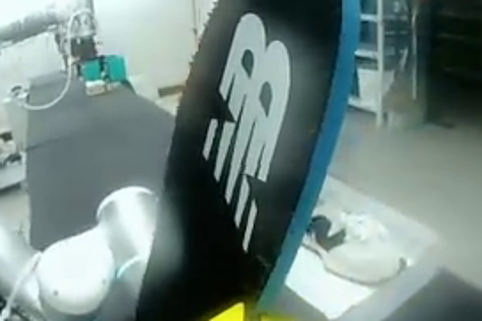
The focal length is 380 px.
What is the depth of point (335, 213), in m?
0.70
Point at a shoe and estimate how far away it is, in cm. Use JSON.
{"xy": [353, 245], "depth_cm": 65.4}
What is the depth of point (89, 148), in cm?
139.2
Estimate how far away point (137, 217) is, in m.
0.48
